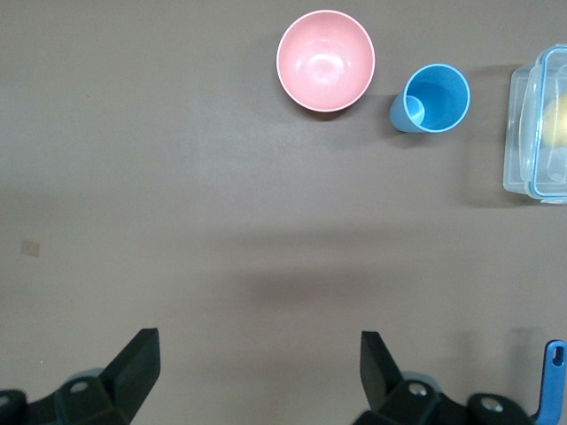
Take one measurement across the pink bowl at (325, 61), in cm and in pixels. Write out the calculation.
Actual size ≈ 13.5 cm
Edges: (276, 60), (374, 60)
Size in pixels = 374 - 276 = 98 px
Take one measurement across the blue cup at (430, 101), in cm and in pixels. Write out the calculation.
Actual size ≈ 9.1 cm
Edges: (430, 65), (430, 132)
Size in pixels = 132 - 65 = 67 px
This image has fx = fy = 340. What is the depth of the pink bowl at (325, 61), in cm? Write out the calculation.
Depth = focal length × actual size / size in pixels = 340 × 13.5 / 98 = 46.8 cm
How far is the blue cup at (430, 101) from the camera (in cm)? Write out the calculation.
Depth = focal length × actual size / size in pixels = 340 × 9.1 / 67 = 46.2 cm
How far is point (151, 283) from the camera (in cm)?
55.5
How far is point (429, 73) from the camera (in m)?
0.43
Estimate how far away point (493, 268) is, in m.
0.55
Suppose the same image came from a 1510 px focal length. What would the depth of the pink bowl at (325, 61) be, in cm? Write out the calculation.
Depth = focal length × actual size / size in pixels = 1510 × 13.5 / 98 = 208.0 cm
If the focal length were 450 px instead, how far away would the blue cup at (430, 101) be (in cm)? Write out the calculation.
Depth = focal length × actual size / size in pixels = 450 × 9.1 / 67 = 61.1 cm
